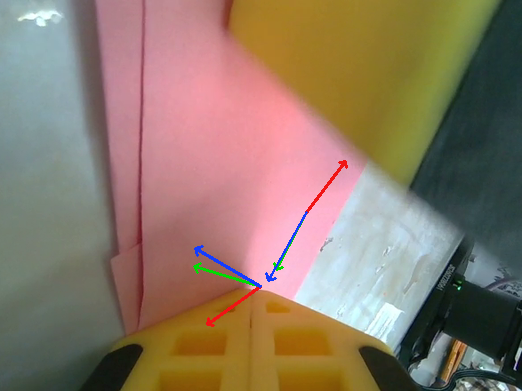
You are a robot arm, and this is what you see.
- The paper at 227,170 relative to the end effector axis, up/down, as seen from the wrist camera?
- Up 42 millimeters.
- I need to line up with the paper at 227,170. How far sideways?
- Left 5 millimeters.
